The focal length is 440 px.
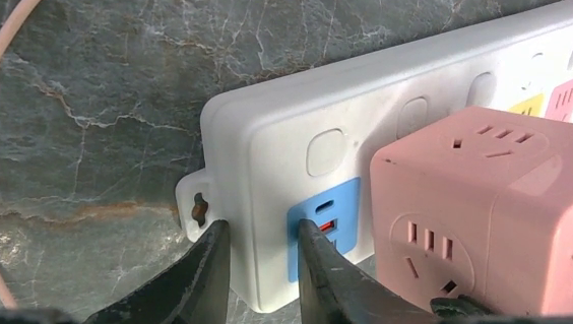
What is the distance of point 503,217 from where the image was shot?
4.42 inches

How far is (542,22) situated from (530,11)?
0.069 ft

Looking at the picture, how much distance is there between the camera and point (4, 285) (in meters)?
0.12

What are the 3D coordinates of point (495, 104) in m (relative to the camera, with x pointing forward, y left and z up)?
(0.194, -0.090, 0.025)

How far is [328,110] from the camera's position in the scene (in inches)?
5.31

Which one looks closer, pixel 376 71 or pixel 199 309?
pixel 199 309

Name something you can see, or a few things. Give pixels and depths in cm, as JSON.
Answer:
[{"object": "strip", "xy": [440, 73], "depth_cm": 16.3}, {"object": "cube", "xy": [511, 204], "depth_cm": 11.1}]

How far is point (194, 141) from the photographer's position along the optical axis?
146 mm

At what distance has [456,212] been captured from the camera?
12.3 centimetres

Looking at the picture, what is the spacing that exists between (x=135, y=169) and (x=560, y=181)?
0.12 metres

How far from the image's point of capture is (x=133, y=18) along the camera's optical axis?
0.12 m

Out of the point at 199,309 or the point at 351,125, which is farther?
the point at 351,125

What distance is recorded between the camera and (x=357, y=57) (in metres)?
0.17

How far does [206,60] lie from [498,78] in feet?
0.41

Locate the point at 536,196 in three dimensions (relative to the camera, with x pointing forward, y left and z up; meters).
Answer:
(0.110, -0.061, -0.009)

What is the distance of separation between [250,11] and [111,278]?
0.10 m

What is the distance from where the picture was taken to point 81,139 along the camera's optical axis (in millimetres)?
123

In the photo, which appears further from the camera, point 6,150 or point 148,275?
point 148,275
